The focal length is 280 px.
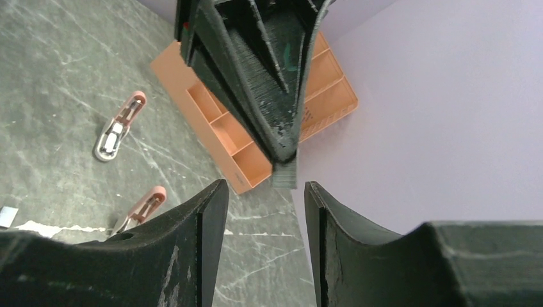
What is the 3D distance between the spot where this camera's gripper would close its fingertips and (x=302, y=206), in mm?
657

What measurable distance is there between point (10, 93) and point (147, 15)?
365 mm

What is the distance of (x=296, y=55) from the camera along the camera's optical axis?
153mm

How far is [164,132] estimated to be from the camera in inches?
20.13

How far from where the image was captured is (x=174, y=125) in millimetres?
540

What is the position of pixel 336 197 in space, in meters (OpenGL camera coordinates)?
(0.160, -0.120, -0.741)

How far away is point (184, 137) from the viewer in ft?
1.794

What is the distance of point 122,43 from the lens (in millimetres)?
518

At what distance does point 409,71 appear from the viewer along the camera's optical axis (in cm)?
72.2

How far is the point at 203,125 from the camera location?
1.852 feet

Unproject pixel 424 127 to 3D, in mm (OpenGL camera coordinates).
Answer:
(357, 59, -665)

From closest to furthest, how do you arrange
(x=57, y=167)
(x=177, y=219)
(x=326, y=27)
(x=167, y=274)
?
1. (x=167, y=274)
2. (x=177, y=219)
3. (x=57, y=167)
4. (x=326, y=27)

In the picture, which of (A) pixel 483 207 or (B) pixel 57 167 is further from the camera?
(A) pixel 483 207

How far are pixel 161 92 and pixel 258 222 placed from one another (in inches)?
13.49

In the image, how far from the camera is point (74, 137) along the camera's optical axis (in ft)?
1.227

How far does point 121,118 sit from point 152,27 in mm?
305

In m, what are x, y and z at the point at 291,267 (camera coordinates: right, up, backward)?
(0.034, -0.274, -0.656)

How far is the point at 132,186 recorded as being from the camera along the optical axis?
0.413m

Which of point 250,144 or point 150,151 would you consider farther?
point 250,144

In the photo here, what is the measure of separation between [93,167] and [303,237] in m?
0.542

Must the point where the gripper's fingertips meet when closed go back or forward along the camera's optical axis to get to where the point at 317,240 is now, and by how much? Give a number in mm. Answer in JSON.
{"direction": "back", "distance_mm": 46}

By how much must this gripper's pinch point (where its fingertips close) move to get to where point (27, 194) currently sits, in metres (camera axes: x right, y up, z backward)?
(-0.272, -0.029, -0.157)

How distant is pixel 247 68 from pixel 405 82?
0.696 m

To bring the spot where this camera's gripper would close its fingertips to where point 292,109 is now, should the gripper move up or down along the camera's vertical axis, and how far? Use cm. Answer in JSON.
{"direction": "up", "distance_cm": 4.1}

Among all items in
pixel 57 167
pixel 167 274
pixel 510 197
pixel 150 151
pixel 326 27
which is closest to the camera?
pixel 167 274

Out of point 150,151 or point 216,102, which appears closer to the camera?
point 150,151

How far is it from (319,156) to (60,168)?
0.606 meters
